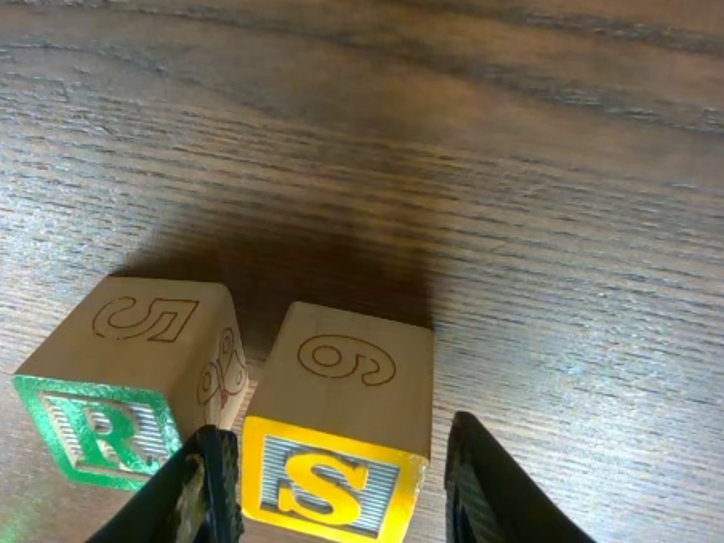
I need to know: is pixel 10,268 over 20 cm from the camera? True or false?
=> false
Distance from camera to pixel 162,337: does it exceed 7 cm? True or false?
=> true
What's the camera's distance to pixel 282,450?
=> about 8.5 cm
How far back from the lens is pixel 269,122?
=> about 8.8 cm
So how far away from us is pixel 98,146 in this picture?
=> about 9.5 cm
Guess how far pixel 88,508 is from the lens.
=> about 17.0 cm
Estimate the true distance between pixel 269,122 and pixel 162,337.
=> about 4.4 cm
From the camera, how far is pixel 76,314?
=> about 9.8 cm
